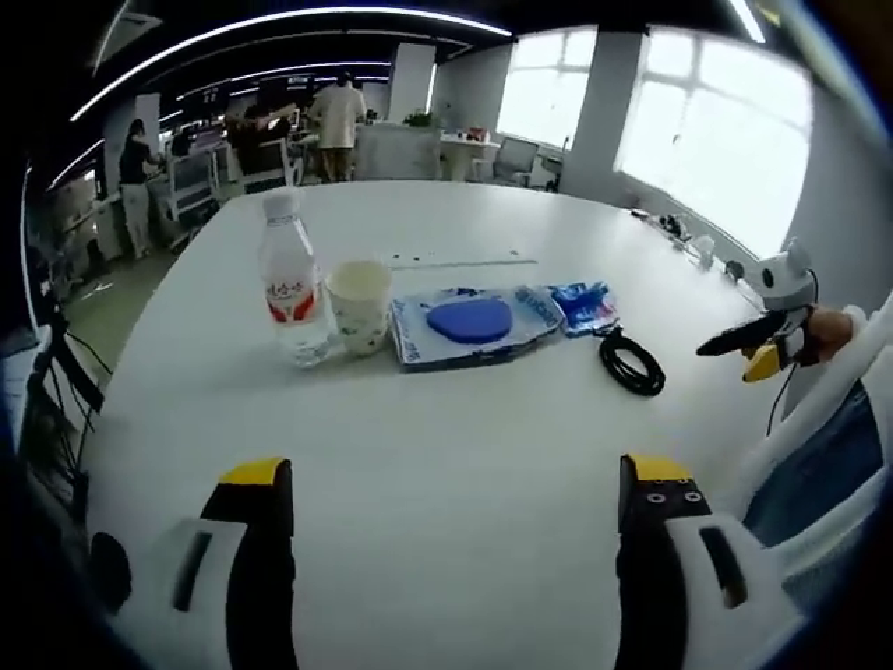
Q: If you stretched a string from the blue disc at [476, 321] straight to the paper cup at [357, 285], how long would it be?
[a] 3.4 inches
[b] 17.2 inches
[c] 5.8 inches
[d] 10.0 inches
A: [c] 5.8 inches
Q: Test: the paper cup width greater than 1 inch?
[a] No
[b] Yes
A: [b] Yes
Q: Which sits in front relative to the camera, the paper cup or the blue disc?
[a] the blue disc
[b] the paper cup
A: [b] the paper cup
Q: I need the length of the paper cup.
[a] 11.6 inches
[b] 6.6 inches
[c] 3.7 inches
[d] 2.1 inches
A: [c] 3.7 inches
